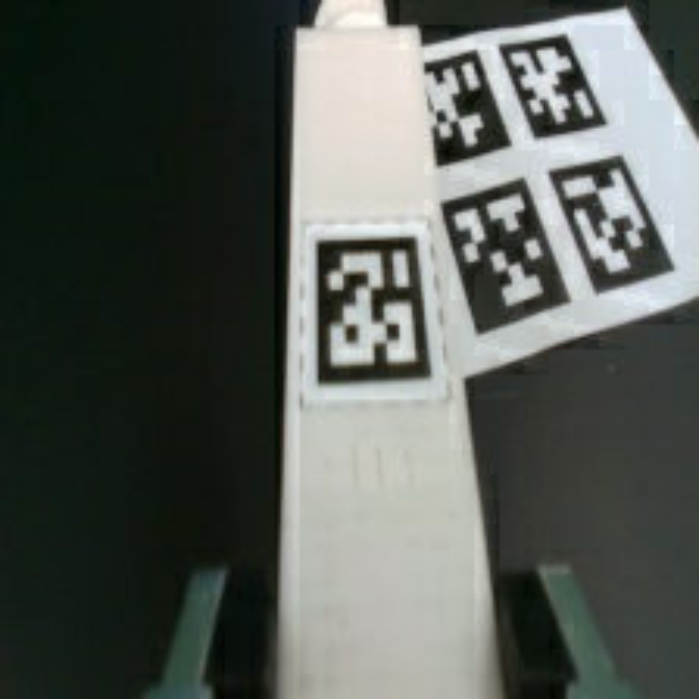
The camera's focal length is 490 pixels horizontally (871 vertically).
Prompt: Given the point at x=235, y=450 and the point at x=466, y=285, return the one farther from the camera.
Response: It would be the point at x=466, y=285.

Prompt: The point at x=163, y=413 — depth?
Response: Around 7.8 inches.

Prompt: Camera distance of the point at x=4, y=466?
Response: It's about 7.3 inches away.

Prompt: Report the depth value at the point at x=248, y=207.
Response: About 9.3 inches.

